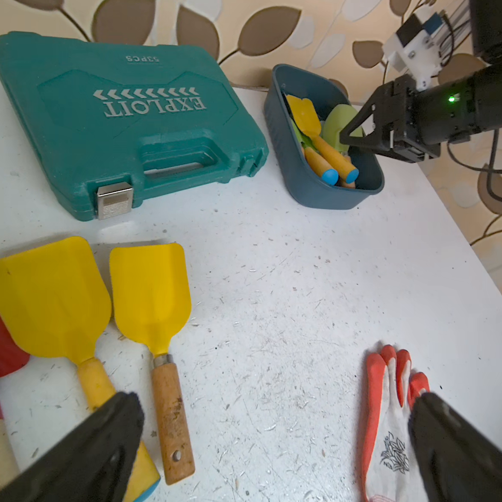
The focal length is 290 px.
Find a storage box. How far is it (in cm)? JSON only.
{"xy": [139, 125], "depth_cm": 30.3}
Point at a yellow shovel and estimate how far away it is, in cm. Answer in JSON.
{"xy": [45, 285], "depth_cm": 24.0}
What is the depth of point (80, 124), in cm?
27.4
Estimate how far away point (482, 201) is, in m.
0.662
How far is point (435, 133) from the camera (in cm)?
31.9
